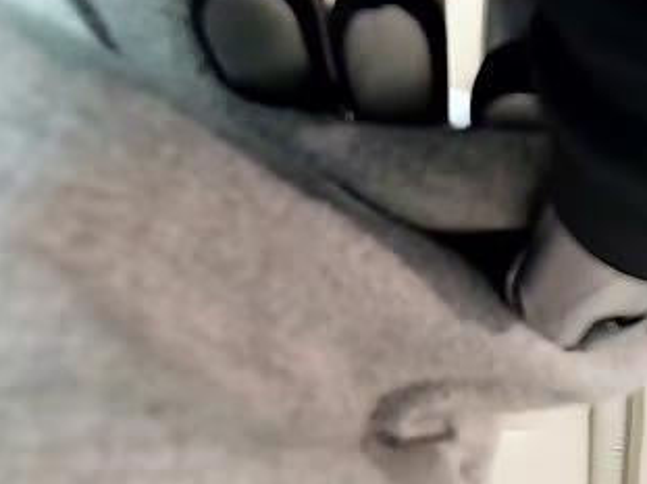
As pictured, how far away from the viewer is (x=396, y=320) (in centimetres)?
9.1

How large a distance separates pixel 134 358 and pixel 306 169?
0.034 metres

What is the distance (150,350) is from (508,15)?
69 millimetres

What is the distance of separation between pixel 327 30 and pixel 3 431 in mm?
63

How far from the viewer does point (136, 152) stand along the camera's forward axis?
9.4cm

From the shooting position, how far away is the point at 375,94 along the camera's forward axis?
93 millimetres

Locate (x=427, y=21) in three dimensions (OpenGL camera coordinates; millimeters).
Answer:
(14, 30, -85)

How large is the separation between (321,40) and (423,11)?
1.5 centimetres

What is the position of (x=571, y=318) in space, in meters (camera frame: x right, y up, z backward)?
(0.036, -0.011, -0.088)

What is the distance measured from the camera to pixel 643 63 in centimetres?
5.7

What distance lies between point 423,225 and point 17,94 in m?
0.057

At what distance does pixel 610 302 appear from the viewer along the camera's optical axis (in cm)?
8.3

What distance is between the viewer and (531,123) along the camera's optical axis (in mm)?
85

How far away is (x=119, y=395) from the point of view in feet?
0.284

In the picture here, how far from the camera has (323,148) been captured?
95mm

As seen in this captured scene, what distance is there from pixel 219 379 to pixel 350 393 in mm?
18

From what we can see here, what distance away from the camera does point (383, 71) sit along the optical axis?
3.55 inches

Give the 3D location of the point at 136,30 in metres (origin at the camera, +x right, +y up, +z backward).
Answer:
(-0.027, 0.032, -0.104)
